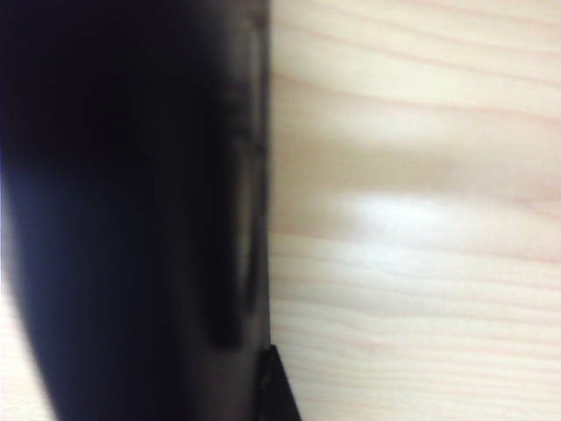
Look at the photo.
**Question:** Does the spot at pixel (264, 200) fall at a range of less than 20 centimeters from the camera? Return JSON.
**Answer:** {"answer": true}

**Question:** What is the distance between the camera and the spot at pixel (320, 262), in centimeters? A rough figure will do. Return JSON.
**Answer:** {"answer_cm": 11}

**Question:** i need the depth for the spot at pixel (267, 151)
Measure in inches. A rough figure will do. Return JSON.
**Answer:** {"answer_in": 4}

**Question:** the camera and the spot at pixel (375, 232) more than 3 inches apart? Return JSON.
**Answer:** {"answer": true}

